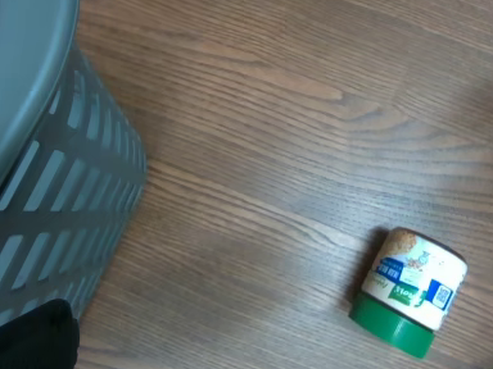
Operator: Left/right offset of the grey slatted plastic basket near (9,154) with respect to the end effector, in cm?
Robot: left: 6.5 cm
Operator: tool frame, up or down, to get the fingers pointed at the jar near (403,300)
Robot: down
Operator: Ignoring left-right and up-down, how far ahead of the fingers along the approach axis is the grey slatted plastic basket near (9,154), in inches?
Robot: about 0.8 in
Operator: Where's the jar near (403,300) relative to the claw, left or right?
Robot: right
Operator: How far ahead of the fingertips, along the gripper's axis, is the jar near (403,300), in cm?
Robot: about 16.5 cm
